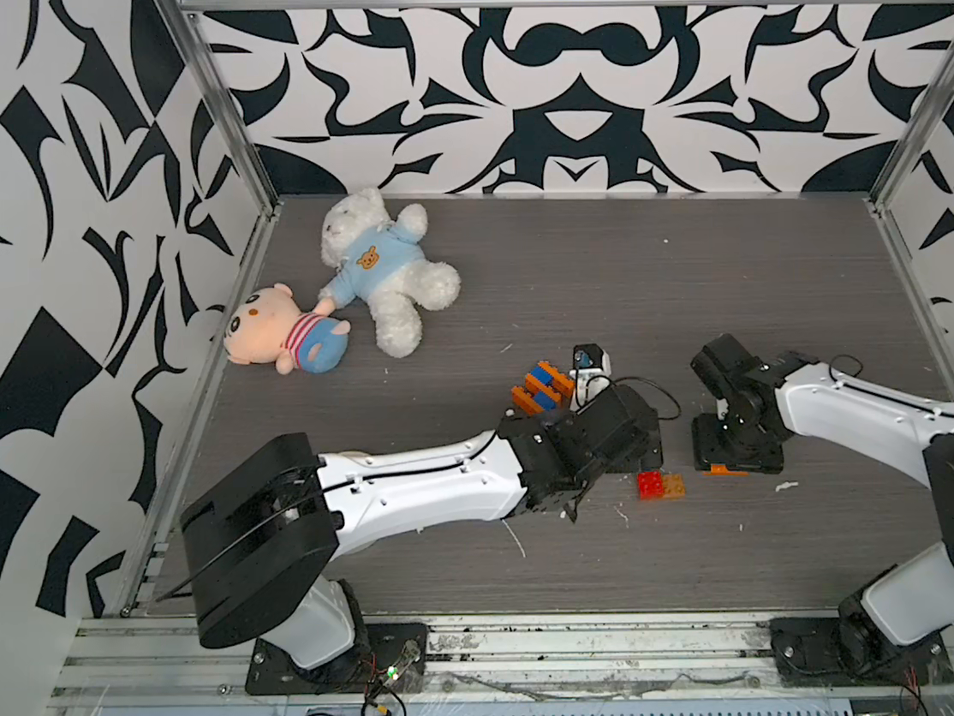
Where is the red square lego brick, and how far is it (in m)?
(651, 484), 0.857 m
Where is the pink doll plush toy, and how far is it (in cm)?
(269, 326), 94.7 cm
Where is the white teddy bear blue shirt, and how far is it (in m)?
(377, 257), 1.024 m
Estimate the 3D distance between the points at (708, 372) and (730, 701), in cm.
36.4
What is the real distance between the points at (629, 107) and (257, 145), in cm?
67.6
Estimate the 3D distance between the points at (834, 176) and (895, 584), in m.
0.827
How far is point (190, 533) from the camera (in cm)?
46.2
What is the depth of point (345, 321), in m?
0.987
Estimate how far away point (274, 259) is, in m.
1.180
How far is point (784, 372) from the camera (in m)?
0.665
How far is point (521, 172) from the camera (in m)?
1.226
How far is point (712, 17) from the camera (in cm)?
99.9
